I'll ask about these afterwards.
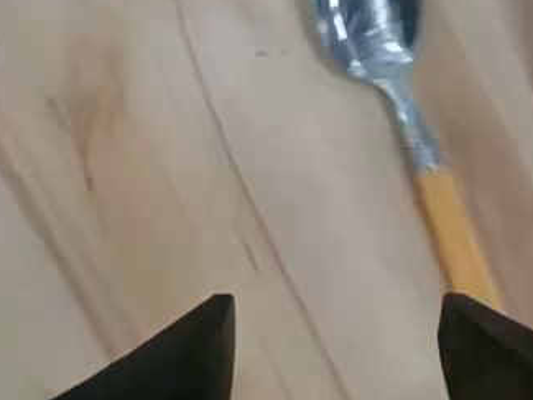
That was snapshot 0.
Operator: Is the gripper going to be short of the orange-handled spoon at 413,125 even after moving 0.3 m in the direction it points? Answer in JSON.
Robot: {"answer": false}
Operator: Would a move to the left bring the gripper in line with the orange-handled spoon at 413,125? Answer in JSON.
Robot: {"answer": false}
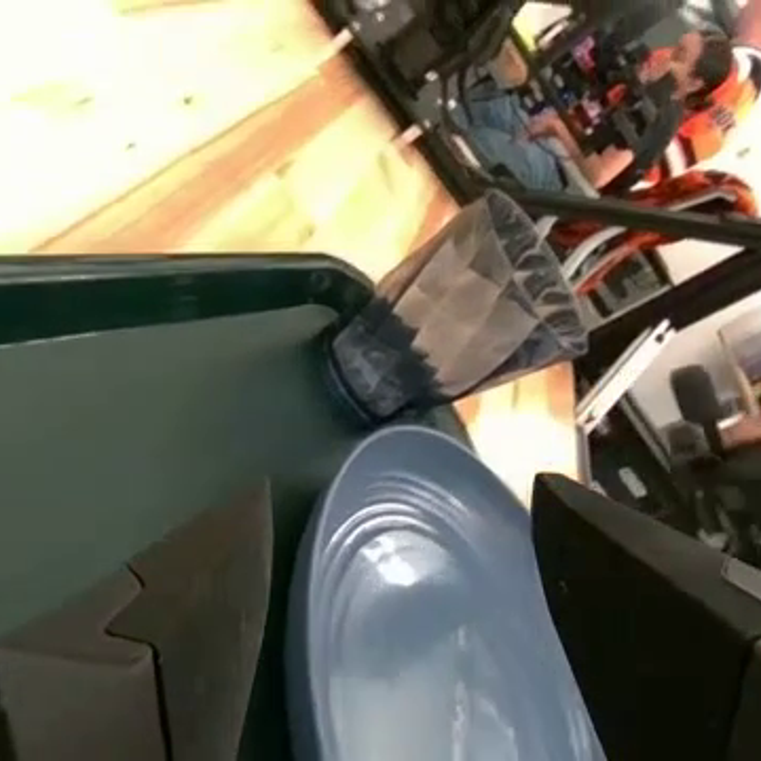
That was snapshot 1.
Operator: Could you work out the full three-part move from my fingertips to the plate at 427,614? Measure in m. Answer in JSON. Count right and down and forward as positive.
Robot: {"right_m": 0.032, "down_m": 0.160, "forward_m": 0.177}
